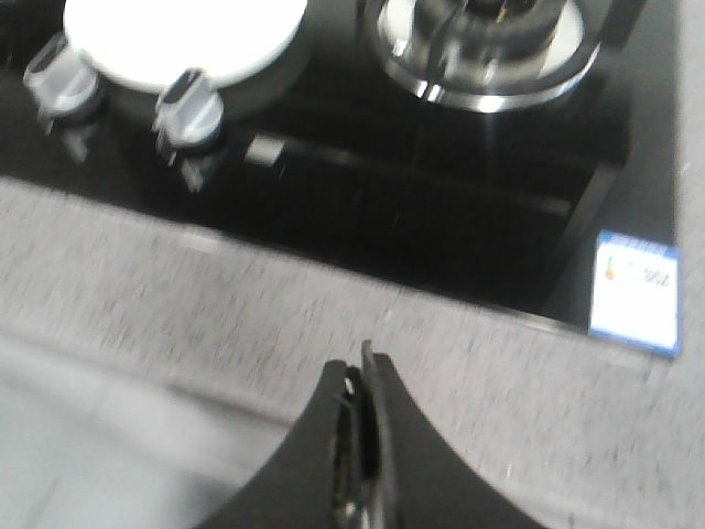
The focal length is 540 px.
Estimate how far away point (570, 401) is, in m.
0.279
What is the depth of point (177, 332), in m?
0.301
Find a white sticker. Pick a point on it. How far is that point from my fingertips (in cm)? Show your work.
Where the fingertips would meet: pixel (363, 400), depth ≈ 11.7 cm
White sticker: pixel (633, 291), depth ≈ 30.5 cm
Forward = object depth − fingertip depth = 30.5 − 11.7 = 18.8 cm
Right of the fingertips ≈ 15.6 cm
Down from the fingertips ≈ -1.0 cm
Straight-line distance = √(forward² + right² + down²) = √(18.8² + 15.6² + (-1.0)²) = 24.4 cm
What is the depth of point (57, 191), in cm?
35.0
